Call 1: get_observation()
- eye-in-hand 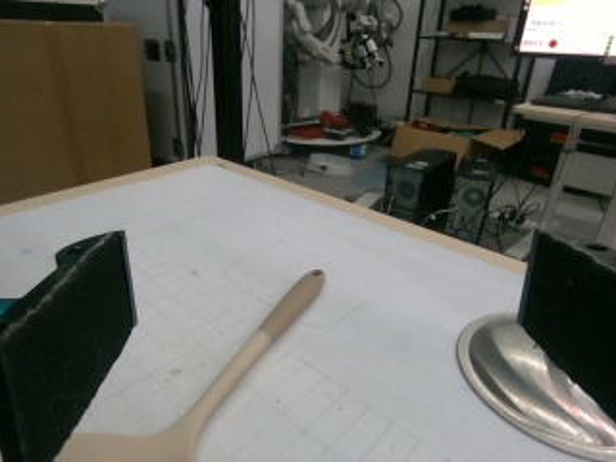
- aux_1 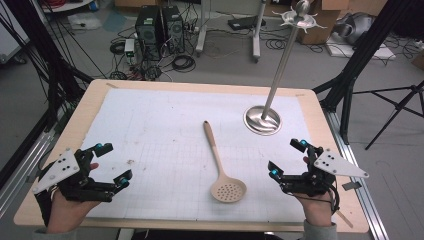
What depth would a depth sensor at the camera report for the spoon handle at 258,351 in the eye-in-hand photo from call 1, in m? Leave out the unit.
0.33
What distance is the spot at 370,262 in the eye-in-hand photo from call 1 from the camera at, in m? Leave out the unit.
0.48
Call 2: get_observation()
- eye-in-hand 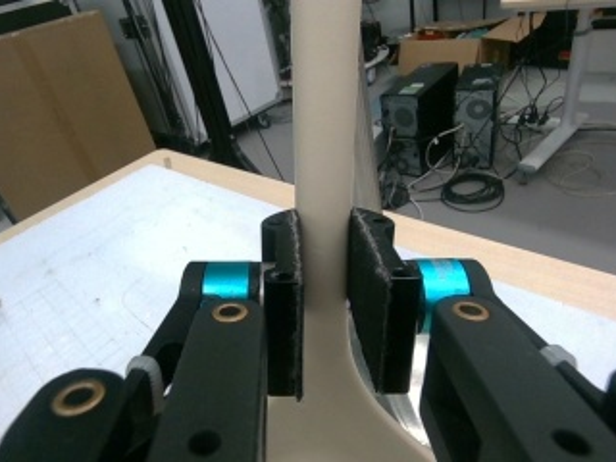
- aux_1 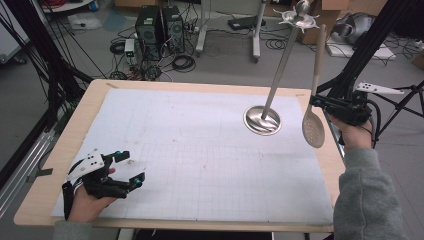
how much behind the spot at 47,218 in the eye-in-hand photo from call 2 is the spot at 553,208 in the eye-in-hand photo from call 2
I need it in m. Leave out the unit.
0.79
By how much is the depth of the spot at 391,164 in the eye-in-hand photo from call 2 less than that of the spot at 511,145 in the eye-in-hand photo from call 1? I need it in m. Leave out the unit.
0.62
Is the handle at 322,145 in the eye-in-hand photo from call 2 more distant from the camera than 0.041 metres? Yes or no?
yes
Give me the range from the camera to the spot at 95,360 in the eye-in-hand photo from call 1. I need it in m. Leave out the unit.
0.07
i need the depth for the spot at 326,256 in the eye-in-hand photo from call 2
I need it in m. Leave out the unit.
0.11
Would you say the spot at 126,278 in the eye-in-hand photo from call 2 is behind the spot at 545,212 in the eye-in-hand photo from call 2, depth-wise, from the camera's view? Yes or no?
no
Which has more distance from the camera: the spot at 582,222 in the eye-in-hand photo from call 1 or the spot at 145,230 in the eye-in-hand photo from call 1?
spot at 582,222 in the eye-in-hand photo from call 1
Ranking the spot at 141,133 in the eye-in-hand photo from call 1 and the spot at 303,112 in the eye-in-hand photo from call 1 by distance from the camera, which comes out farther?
spot at 303,112 in the eye-in-hand photo from call 1
